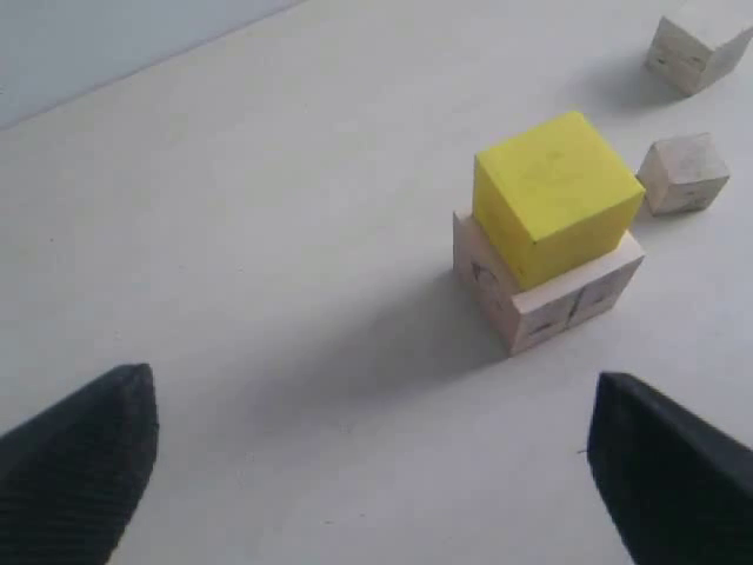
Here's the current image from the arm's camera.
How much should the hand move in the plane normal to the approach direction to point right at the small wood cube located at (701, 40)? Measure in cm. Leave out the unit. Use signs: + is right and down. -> 24.3, -7.0
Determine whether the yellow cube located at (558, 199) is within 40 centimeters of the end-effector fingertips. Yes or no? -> Yes.
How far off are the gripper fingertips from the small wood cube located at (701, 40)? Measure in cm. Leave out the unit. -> 44.4
